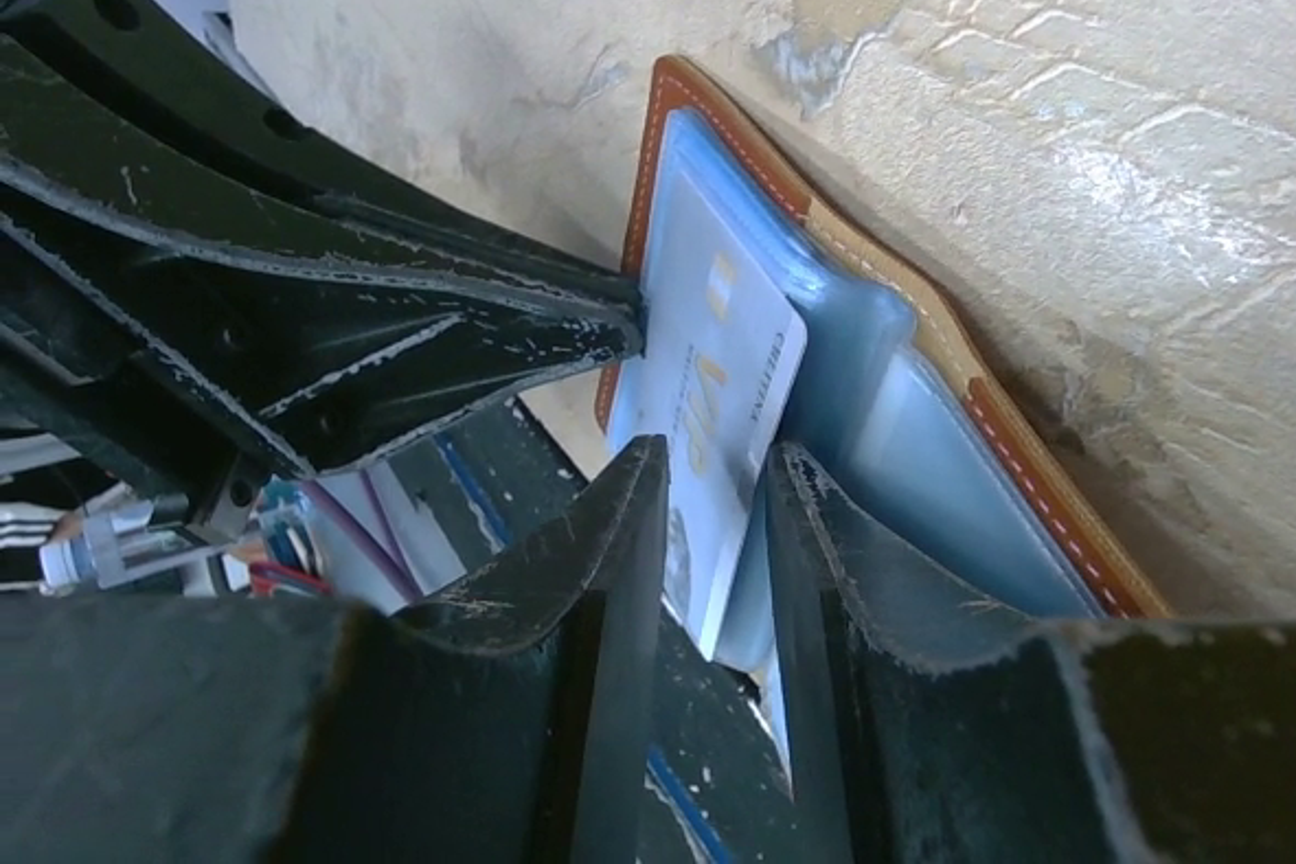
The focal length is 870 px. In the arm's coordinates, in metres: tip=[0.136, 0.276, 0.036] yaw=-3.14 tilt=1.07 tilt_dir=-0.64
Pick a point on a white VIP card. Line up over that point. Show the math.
White VIP card: pixel (709, 382)
Where the gripper would land: (745, 444)
Error right in the image ≈ -0.014 m
Error up in the image ≈ 0.007 m
Image right, in the arm's axes = (cos(yaw), sin(yaw)) = (cos(-3.14), sin(-3.14)) = (-1.000, -0.002)
Image up, in the arm's axes = (-sin(yaw), cos(yaw)) = (0.002, -1.000)
Move = error right × image right + error up × image up = -0.014 × (-1.000, -0.002) + 0.007 × (0.002, -1.000) = (0.014, -0.007) m
Goal = tip + move = (0.136, 0.276) + (0.014, -0.007) = (0.150, 0.269) m
Length of the move = √(0.014² + (-0.007)²) = 0.016 m
Lined up before moving (within 0.02 m)? 0.016 < 0.02, so yes
